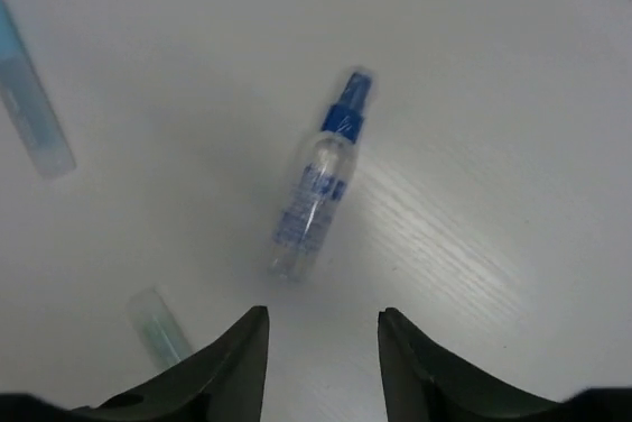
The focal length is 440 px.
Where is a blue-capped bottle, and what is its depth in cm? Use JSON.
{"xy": [328, 156], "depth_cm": 25.9}
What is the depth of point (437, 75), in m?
0.272
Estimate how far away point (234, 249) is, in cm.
28.6
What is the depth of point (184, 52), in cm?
27.3
